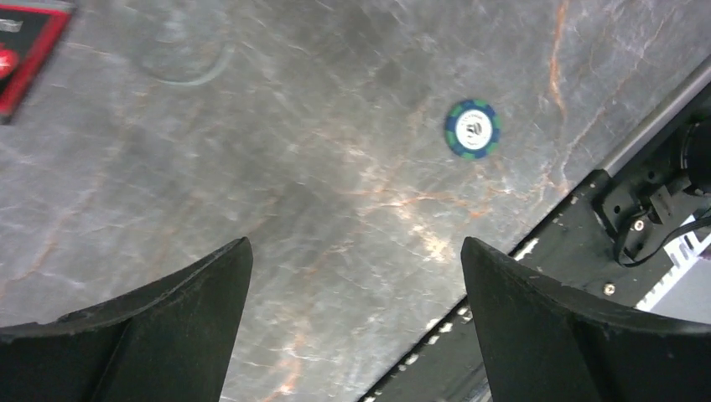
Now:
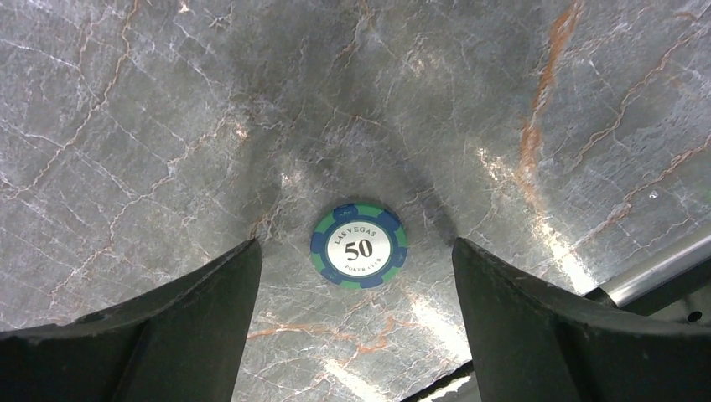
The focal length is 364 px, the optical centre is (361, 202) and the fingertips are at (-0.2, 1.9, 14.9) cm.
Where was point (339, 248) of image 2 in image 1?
[463, 128]
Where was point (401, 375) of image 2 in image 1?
[495, 239]
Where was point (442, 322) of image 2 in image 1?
[519, 190]
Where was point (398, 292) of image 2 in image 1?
[493, 165]
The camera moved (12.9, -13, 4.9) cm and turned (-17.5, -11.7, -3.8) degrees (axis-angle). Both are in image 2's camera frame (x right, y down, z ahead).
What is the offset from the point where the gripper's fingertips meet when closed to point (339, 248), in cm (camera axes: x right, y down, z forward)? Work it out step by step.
Same point in image 1: (463, 128)
Lens distortion: small
Without the rotation = (463, 128) rotated by (17.5, 11.7, 3.8) degrees = (579, -2)
Disparity in y = -2 - 248 = -250 px
Pixels from centre = -2 - 202 = -204 px
Depth = (focal length * move down - pixels from centre * move ahead) / disparity = (364 * (-13) - (-204) * 4.9) / (-250) = (-4732 - (-999.6)) / (-250) = -3732.4 / (-250) = 14.9 cm
Right of the camera = (x - centre x) * depth / focal length = (339 - 361) * 14.9 / 364 = -0.9 cm
Down from the camera = (y - centre y) * depth / focal length = (248 - 202) * 14.9 / 364 = 1.9 cm
From the fingertips = (right, down, depth) - fingertips = (-0.9, 1.9, 14.9) - (-0.2, 1.9, 14.9) = (-0.7, 0.0, 0.0) cm
Is that point where the fingertips would close? yes
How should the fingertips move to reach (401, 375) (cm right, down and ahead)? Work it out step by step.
Same point in image 1: (495, 239)
Lens distortion: small
Without the rotation = (495, 239) rotated by (17.5, 11.7, 3.8) degrees = (591, 137)
Disparity in y = 137 - 375 = -238 px
Pixels from centre = 137 - 202 = -65 px
Depth = (focal length * move down - pixels from centre * move ahead) / disparity = (364 * (-13) - (-65) * 4.9) / (-238) = (-4732 - (-318.5)) / (-238) = -4413.5 / (-238) = 18.5 cm
Right of the camera = (x - centre x) * depth / focal length = (401 - 361) * 18.5 / 364 = 2.0 cm
Down from the camera = (y - centre y) * depth / focal length = (375 - 202) * 18.5 / 364 = 8.8 cm
From the fingertips = (right, down, depth) - fingertips = (2.0, 8.8, 18.5) - (-0.2, 1.9, 14.9) = (2.2, 6.9, 3.6) cm
Is that point where the fingertips would close? no
